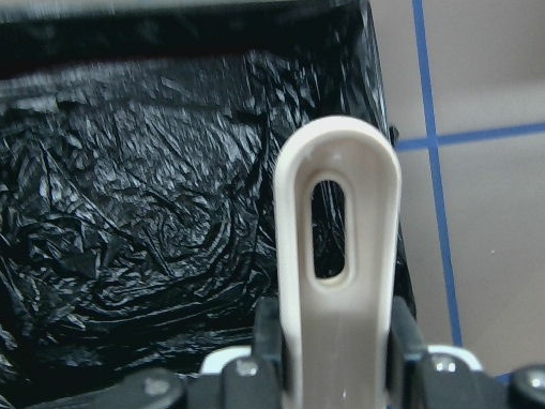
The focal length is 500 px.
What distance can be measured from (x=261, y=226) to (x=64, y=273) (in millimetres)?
157

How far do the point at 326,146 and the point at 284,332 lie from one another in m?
0.05

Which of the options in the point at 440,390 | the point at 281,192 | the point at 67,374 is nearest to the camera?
the point at 440,390

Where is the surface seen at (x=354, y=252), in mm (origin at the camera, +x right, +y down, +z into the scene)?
(24, 14, 145)

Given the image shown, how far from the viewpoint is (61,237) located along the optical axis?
0.39 m

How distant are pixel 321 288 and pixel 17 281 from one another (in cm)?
31.7

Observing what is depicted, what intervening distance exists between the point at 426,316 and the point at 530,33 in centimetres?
28.4

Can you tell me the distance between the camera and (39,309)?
393mm

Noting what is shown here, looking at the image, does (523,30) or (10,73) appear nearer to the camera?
(10,73)

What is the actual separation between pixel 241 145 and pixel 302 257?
0.27m

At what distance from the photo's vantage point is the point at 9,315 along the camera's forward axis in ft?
1.27

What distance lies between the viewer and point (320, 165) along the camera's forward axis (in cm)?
13.7

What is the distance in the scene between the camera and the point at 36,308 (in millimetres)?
392

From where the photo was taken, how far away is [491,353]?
1.578ft

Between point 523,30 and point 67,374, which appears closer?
point 67,374

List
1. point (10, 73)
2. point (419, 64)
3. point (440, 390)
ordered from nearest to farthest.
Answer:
point (440, 390) → point (10, 73) → point (419, 64)

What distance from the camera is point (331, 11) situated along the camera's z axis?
0.38 metres

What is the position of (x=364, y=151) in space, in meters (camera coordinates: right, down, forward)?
(0.024, -0.014, 0.128)

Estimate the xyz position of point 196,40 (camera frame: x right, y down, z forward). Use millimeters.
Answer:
(-58, -126, 384)

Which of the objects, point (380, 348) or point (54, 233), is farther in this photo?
point (54, 233)

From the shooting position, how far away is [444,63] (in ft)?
1.45

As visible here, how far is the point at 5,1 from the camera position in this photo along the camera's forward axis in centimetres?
36.9

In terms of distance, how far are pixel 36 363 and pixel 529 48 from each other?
506mm
